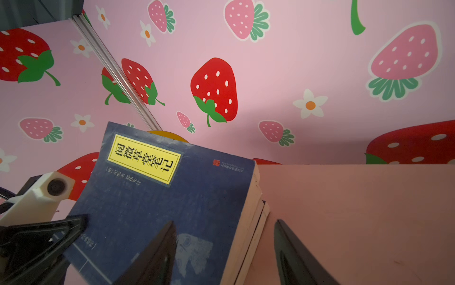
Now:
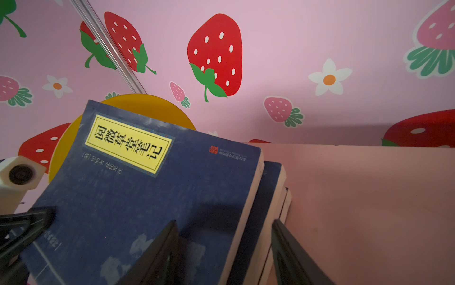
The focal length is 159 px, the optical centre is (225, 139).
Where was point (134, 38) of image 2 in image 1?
[145, 77]
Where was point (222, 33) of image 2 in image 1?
[218, 71]
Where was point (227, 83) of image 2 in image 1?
[226, 111]
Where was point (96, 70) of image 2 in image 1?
[114, 106]
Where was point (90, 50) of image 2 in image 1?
[109, 89]
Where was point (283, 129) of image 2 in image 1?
[279, 148]
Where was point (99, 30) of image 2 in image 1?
[117, 73]
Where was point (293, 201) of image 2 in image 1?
[271, 212]
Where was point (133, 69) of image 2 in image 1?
[145, 102]
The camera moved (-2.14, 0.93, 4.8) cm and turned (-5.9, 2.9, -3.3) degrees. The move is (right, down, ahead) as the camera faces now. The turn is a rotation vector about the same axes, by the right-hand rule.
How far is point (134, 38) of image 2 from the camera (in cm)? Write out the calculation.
In image 1: (145, 77)
Lens distortion: small, but non-square pixels can throw off triangulation
Depth by eye ~ 51.2 cm
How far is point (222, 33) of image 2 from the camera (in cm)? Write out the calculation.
In image 1: (218, 71)
Lens distortion: small, but non-square pixels can throw off triangulation
Depth by eye ~ 34.6 cm
